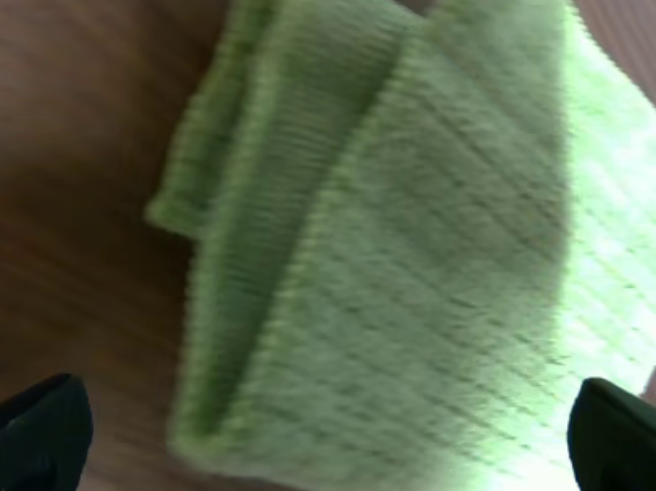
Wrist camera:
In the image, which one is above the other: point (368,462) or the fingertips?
The fingertips.

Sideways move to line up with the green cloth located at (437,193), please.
Right by 1.0 in.

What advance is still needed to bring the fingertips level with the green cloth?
1.2 in.

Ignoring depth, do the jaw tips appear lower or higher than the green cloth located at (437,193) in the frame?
Lower.

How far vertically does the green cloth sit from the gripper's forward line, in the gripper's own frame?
Up by 1.1 in.

